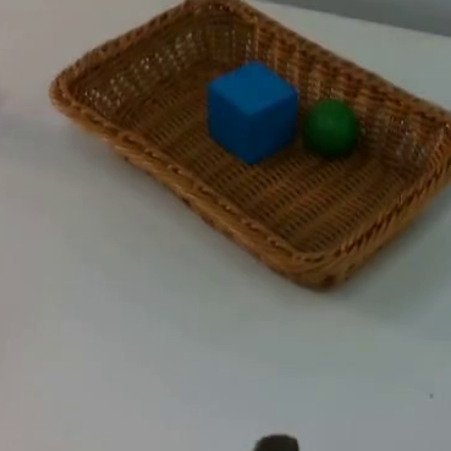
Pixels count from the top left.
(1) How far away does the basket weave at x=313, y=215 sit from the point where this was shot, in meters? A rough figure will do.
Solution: 0.56 m.
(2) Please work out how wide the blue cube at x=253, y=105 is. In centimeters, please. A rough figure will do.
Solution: 8 cm.
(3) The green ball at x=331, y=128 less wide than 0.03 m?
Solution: No.
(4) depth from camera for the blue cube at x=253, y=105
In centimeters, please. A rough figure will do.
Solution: 55 cm.
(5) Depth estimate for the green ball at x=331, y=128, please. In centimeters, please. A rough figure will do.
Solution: 57 cm.
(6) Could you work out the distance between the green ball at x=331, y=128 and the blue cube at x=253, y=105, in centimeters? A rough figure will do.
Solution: 6 cm.
